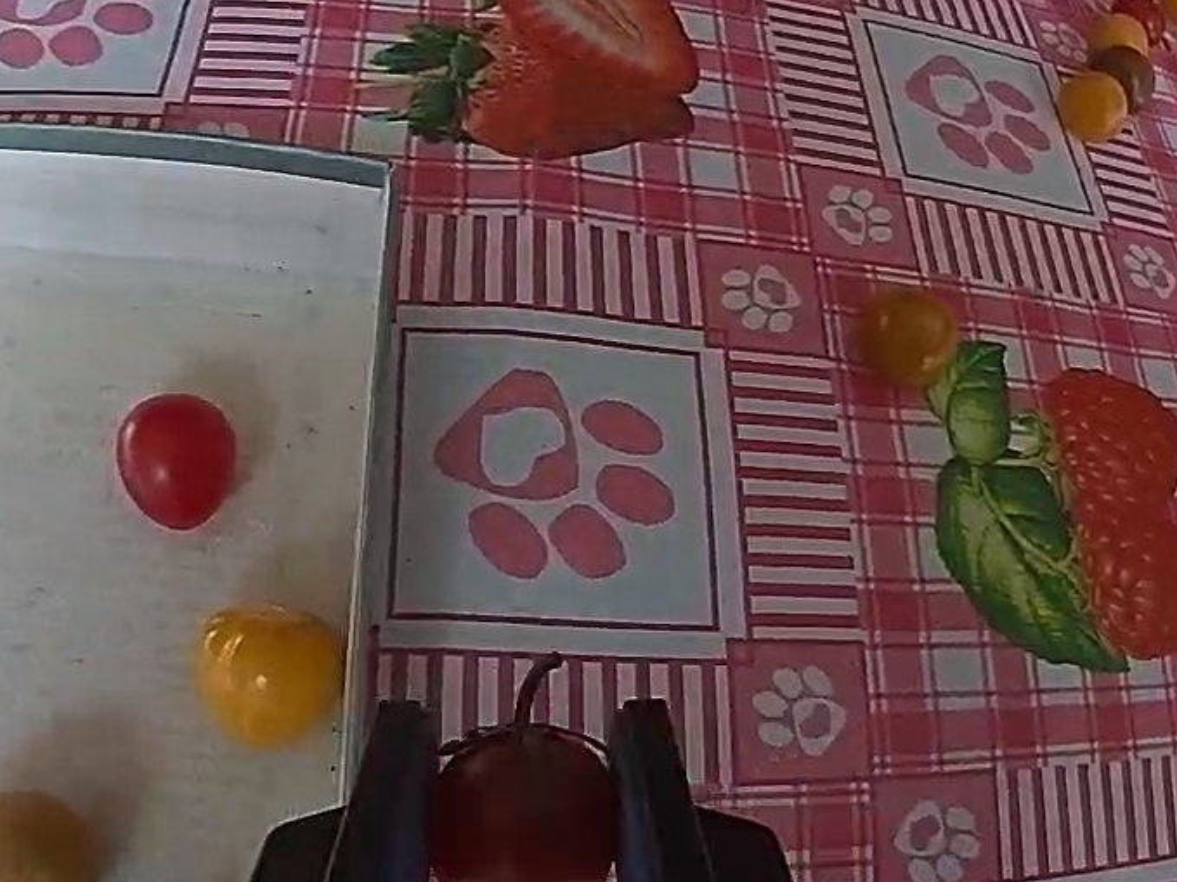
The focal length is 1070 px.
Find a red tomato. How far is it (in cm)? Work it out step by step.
Position in the image: (177, 458)
Endpoints: (176, 392), (176, 531)
Span in pixels = 531 - 392 = 139 px
Actual span ≈ 2.5 cm
Depth = focal length * actual span / span in pixels = 1070 * 2.5 / 139 = 19.2 cm
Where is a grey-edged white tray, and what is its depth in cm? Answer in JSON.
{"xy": [368, 385], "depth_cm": 20.9}
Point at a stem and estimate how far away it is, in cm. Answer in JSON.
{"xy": [531, 690], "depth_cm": 19.2}
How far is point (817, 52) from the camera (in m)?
0.277
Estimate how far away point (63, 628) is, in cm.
18.1
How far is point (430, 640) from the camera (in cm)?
19.5
